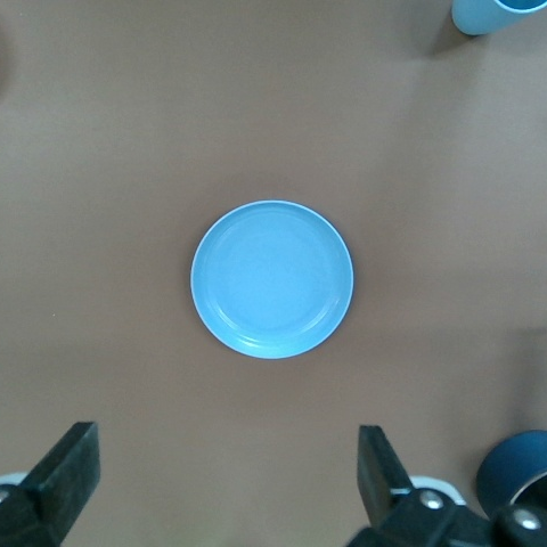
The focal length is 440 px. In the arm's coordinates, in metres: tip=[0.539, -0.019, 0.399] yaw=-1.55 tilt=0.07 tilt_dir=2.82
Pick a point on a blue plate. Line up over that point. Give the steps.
Blue plate: at (272, 279)
Spot straight below the gripper: (257, 265)
Gap right in the picture ≈ 0.020 m
Gap up in the picture ≈ -0.018 m
Picture right, in the arm's axes = (cos(yaw), sin(yaw)) = (cos(-1.55), sin(-1.55)) = (0.021, -1.000)
Picture up, in the arm's axes = (-sin(yaw), cos(yaw)) = (1.000, 0.021)
Move = gap right · picture right + gap up · picture up = 0.020 · (0.021, -1.000) + (-0.018) · (1.000, 0.021) = (-0.018, -0.020) m
New position = tip + move = (0.539, -0.019) + (-0.018, -0.020) = (0.521, -0.039) m
Length of the move = √((-0.018)² + (-0.020)²) = 0.027 m
Lined up to begin with (within 0.02 m)? 0.027 ≥ 0.02, so no
